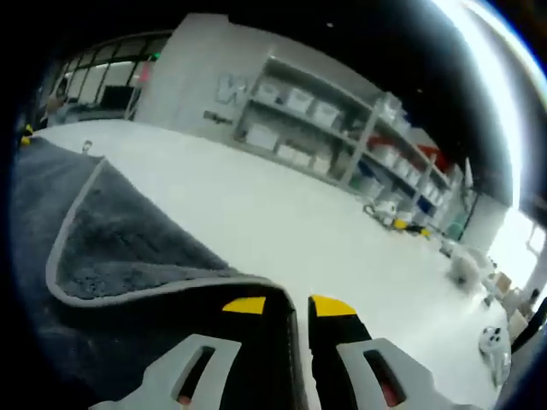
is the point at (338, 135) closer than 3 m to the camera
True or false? true
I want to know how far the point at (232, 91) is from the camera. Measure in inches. 81.0 in
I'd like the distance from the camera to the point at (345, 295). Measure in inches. 6.8 in
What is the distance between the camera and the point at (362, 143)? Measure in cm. 200.2 cm
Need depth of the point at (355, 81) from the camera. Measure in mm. 2229 mm
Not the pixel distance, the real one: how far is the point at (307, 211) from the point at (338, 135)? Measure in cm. 188.7 cm
